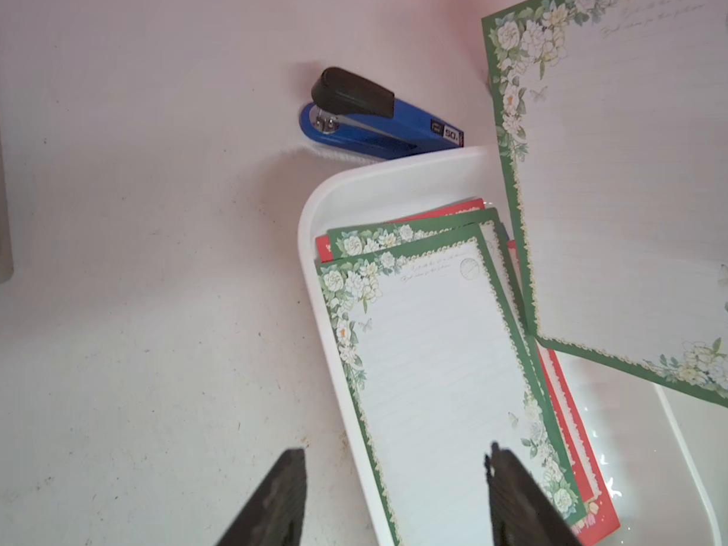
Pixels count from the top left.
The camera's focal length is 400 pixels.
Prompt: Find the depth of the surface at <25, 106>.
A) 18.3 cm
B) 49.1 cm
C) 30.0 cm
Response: C)

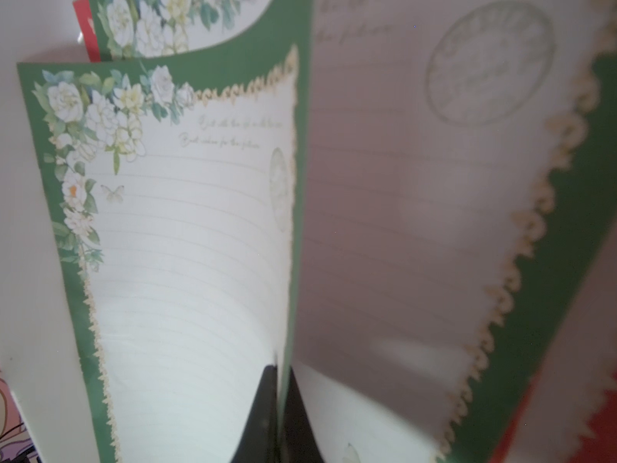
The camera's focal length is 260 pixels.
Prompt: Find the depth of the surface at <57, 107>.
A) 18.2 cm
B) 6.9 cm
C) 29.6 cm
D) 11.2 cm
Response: D)

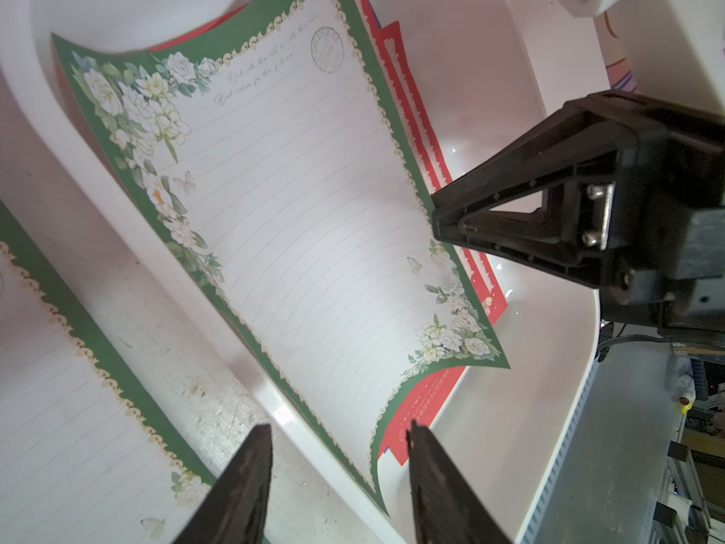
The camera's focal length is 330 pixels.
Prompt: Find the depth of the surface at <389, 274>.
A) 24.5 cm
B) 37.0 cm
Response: A)

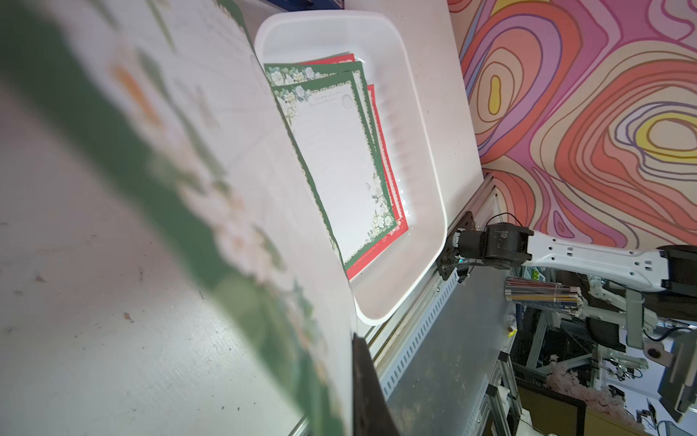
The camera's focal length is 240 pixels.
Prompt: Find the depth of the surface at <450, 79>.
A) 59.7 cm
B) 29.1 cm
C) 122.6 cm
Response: A)

